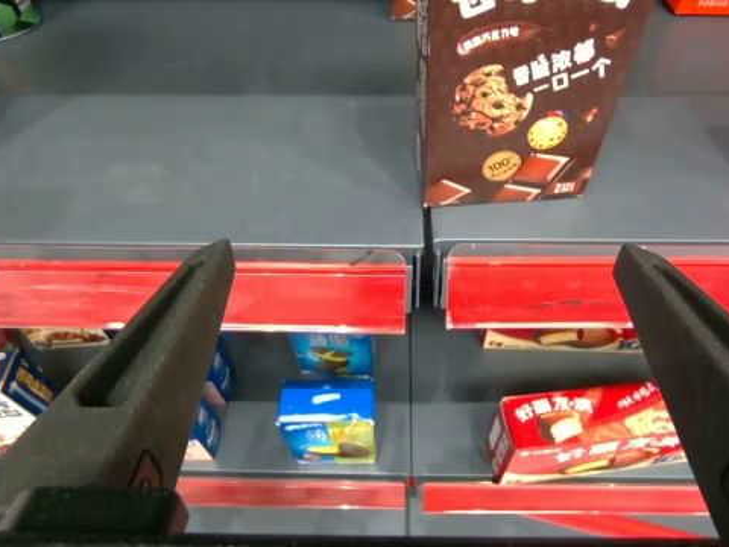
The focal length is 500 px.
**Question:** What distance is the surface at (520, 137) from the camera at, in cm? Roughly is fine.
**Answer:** About 26 centimeters from the camera.

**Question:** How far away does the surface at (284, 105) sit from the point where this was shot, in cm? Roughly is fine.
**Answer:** 36 centimeters or so.

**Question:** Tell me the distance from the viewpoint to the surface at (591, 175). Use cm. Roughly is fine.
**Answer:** Its depth is about 31 centimeters.

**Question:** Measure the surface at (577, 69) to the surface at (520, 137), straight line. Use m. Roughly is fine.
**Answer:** Somewhere around 0.04 meters.

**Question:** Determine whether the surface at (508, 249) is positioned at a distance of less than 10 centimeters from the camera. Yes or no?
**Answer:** No

